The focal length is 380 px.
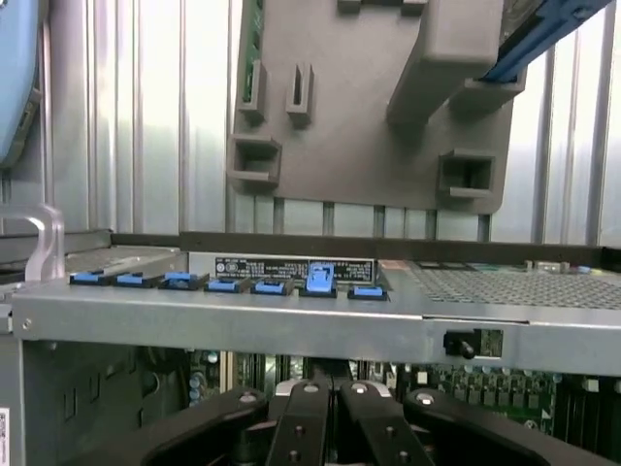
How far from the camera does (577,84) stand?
0.278 metres

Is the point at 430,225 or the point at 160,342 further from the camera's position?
the point at 430,225

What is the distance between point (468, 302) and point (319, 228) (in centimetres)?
15.6

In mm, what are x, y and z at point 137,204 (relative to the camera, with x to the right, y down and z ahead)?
(-140, -27, 309)

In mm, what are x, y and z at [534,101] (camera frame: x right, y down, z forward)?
(167, -101, 281)

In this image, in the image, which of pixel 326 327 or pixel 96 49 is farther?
pixel 96 49

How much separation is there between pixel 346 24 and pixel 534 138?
163 mm

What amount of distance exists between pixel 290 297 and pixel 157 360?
5.14 inches

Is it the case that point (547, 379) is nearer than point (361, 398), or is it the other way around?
point (361, 398)

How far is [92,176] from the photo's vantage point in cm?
31.0

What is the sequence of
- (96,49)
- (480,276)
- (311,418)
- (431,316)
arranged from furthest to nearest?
(96,49) > (480,276) > (431,316) > (311,418)

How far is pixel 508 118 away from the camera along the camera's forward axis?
0.915 ft

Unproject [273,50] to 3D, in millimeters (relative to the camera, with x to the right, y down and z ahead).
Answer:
(-27, -140, 285)

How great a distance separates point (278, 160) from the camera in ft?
0.943

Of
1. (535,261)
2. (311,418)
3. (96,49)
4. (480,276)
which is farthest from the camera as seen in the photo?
(96,49)

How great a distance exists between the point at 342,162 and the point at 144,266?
0.157m

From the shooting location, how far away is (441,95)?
205mm

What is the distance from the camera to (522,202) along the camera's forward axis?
0.286m

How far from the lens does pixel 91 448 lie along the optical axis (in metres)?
0.197

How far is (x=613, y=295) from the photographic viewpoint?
175mm

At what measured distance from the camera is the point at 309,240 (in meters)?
0.289

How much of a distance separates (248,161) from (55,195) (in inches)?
6.62

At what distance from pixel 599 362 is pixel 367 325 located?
7.8 centimetres
